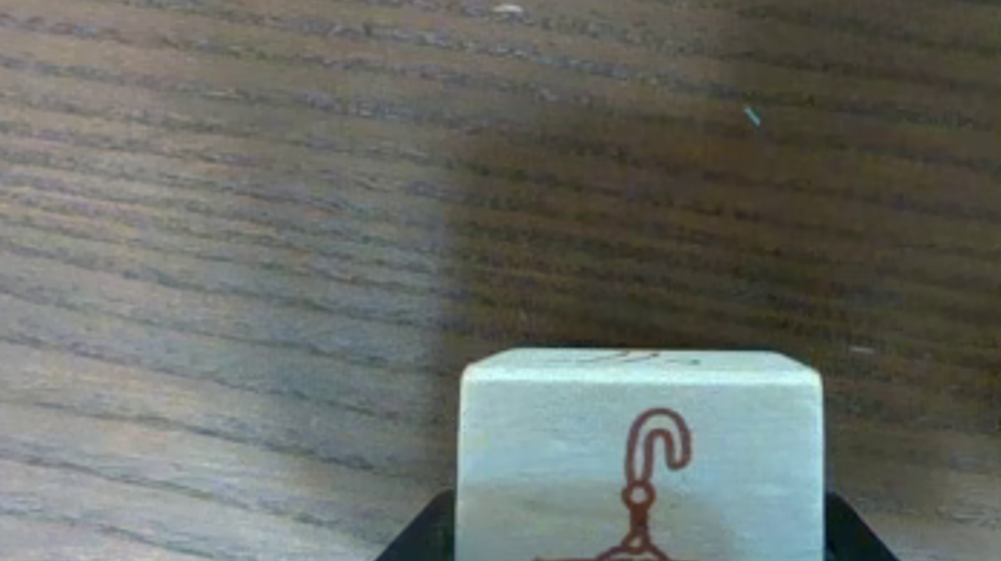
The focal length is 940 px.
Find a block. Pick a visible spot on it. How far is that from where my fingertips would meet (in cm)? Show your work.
Where the fingertips would meet: pixel (624, 545), depth: about 9.5 cm
Block: pixel (642, 453), depth: about 7.6 cm
Ahead = object depth - fingertip depth = 7.6 - 9.5 = -1.9 cm
Right of the fingertips: about 0.2 cm
Down from the fingertips: about -1.4 cm
Total distance = sqrt(ahead^2 + right^2 + down^2) = sqrt((-1.9)^2 + 0.2^2 + (-1.4)^2) = 2.4 cm
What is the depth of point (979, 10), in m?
0.110
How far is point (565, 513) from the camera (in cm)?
7.5
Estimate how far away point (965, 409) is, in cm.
11.2
